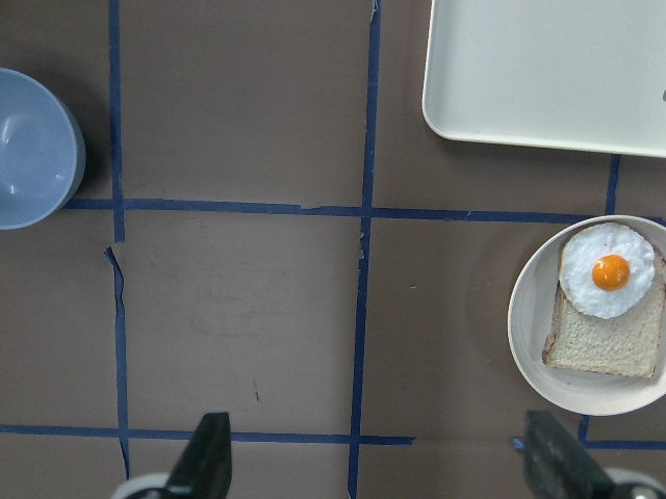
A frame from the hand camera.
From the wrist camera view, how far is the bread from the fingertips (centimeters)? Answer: Approximately 42.1 cm.
